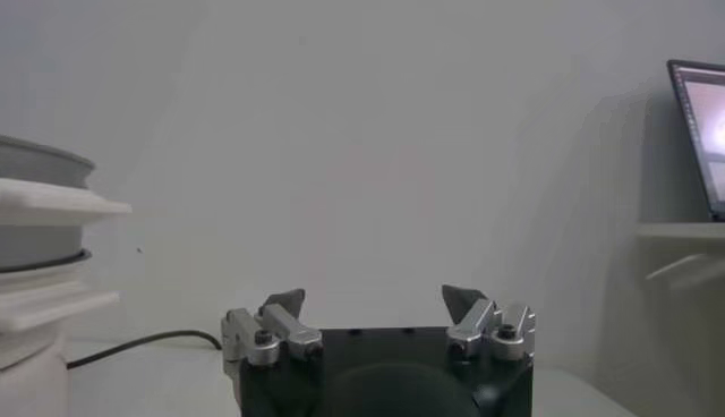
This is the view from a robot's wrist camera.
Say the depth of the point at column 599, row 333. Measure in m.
0.591 m
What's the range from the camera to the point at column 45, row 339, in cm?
26.3 cm
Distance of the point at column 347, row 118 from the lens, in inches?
21.8 in
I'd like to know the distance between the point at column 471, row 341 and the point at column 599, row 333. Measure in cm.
56.9 cm
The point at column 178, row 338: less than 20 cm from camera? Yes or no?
no
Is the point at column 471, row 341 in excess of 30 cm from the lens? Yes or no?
no
